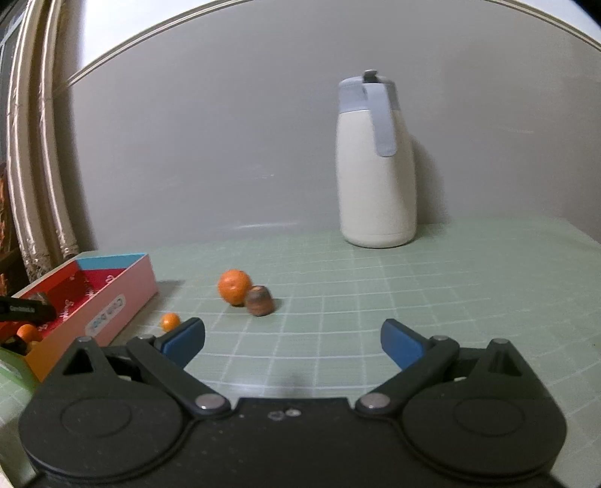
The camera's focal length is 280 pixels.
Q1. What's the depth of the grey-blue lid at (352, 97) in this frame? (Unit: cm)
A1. 36.1 cm

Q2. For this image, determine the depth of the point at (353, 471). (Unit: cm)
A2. 3.7 cm

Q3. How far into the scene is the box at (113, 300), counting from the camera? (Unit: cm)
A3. 26.7 cm

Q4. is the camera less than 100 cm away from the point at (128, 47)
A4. yes

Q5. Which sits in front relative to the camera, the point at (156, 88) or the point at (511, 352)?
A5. the point at (511, 352)

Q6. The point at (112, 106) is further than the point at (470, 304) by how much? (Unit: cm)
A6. 29.2 cm

